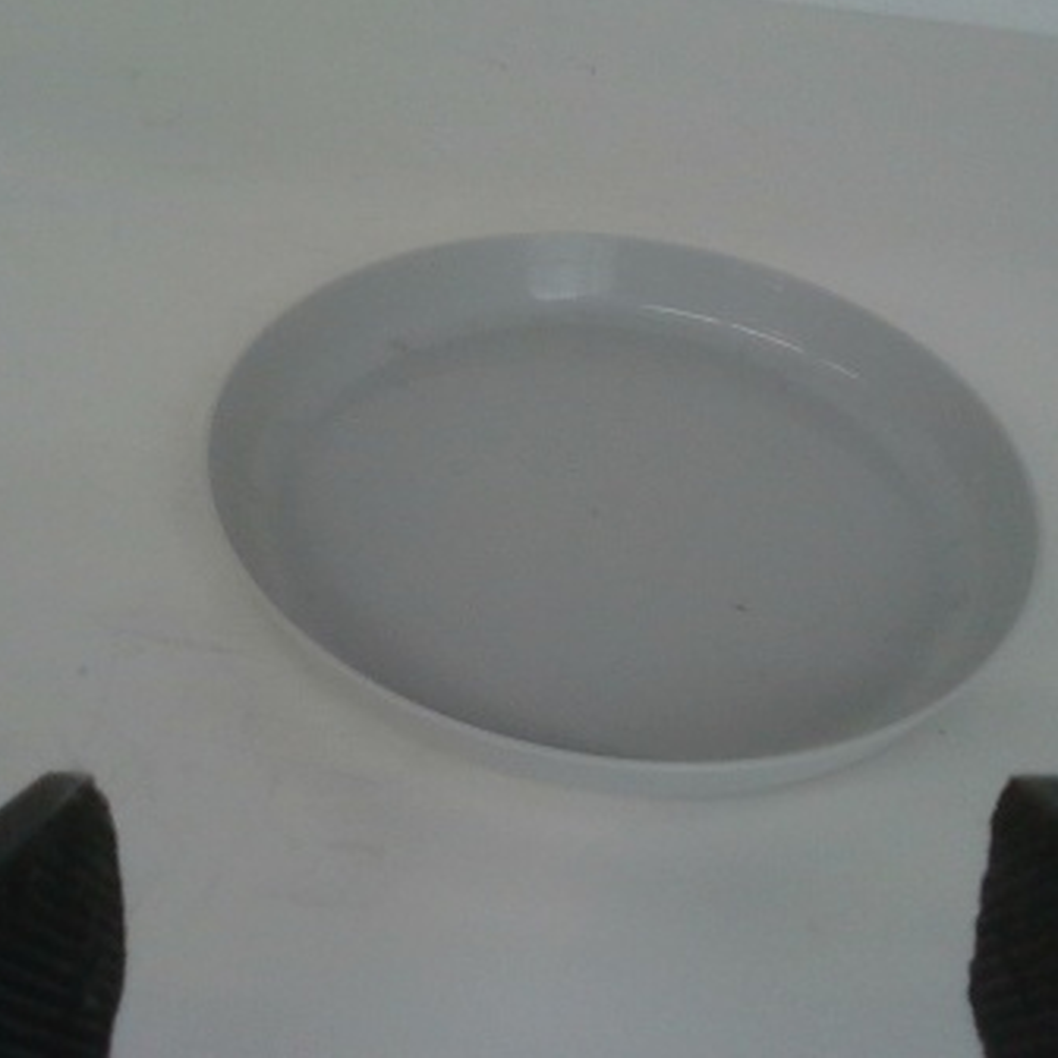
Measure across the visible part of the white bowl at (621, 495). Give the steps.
True size ≈ 17.6 cm
Edges: (211, 430), (1023, 593)
Size in pixels = √((1023 − 211)² + (593 − 430)²) = 828 px
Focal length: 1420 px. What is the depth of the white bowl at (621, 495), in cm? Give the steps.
Distance from the camera = focal length × true size ÷ size in pixels = 1420 × 17.6 ÷ 828 = 30.2 cm
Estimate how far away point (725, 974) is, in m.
0.236
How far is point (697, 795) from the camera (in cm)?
26.3
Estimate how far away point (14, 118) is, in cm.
45.9
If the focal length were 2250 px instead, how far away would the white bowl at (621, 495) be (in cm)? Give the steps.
Distance from the camera = focal length × true size ÷ size in pixels = 2250 × 17.6 ÷ 828 = 47.8 cm
